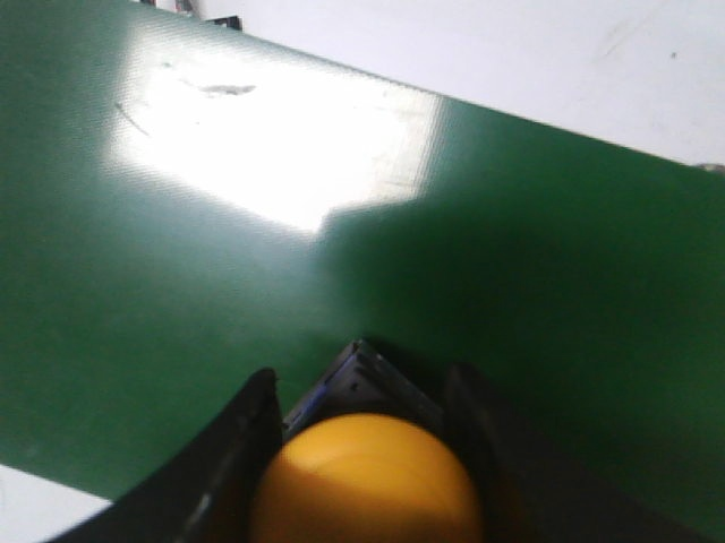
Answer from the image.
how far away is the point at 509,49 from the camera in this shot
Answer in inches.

about 9.1 in

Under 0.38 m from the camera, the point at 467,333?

yes

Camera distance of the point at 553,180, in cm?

about 16.4 cm

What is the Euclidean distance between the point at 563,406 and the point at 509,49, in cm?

about 14.6 cm

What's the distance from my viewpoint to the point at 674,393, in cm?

about 16.5 cm

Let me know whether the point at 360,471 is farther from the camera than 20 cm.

no

